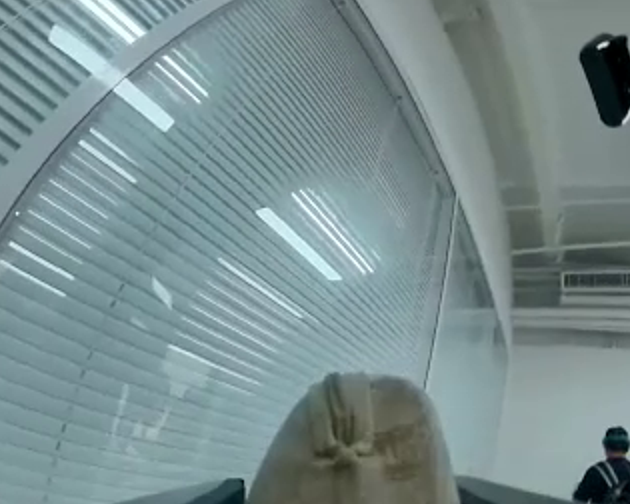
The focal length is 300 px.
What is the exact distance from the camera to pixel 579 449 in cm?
153.2

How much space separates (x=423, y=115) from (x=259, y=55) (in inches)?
30.63

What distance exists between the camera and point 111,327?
316 mm

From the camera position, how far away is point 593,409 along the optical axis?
1.655 metres

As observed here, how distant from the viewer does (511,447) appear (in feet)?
6.092

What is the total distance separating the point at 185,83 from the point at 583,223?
297.4cm

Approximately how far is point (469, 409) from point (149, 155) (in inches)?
67.91

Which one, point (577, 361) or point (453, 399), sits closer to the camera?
point (453, 399)

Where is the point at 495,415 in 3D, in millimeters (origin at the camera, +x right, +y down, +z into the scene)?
(1405, 1198, 1860)

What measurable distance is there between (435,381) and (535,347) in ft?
6.688

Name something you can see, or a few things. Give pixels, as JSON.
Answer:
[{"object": "person", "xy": [615, 469]}]

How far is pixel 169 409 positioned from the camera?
34.6 cm

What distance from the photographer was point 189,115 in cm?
44.2

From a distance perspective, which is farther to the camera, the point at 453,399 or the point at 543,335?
the point at 543,335

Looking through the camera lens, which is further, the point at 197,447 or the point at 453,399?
the point at 453,399

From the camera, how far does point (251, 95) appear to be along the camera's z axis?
542 millimetres

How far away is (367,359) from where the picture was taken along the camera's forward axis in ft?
2.394

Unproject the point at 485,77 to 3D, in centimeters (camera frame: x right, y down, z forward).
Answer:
(108.1, -119.7, 176.0)
